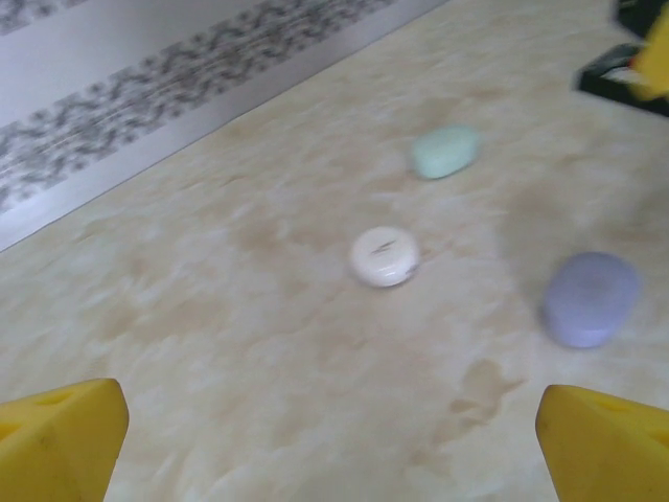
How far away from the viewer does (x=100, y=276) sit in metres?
0.372

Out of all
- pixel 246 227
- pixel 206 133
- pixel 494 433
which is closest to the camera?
pixel 494 433

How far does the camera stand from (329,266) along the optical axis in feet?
1.045

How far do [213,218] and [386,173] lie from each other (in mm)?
167

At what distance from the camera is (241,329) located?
0.297 metres

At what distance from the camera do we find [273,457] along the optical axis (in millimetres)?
233

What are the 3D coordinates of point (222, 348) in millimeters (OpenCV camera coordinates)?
(-74, 67, 290)

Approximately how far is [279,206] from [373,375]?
0.189 metres

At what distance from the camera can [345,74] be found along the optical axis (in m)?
0.529

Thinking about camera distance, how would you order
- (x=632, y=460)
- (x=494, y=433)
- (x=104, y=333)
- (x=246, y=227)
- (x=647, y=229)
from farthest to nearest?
(x=246, y=227) > (x=104, y=333) > (x=647, y=229) > (x=494, y=433) > (x=632, y=460)

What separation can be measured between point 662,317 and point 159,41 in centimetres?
49.1

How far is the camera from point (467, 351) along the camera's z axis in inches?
9.75

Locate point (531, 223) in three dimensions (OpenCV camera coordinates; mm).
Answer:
(150, -23, 301)

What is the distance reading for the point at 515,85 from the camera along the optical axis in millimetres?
426

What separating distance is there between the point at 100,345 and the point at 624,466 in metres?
0.339

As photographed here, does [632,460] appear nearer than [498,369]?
Yes

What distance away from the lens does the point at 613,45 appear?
43.4 centimetres

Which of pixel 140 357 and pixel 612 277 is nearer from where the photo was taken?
pixel 612 277

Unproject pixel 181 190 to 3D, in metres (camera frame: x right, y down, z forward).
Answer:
(-0.155, -0.067, 0.435)

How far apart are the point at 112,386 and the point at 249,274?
242 millimetres

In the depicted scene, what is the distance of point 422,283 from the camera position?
28.8cm

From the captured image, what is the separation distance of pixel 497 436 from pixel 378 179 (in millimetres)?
233

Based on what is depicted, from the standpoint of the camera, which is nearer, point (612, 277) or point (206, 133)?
point (612, 277)
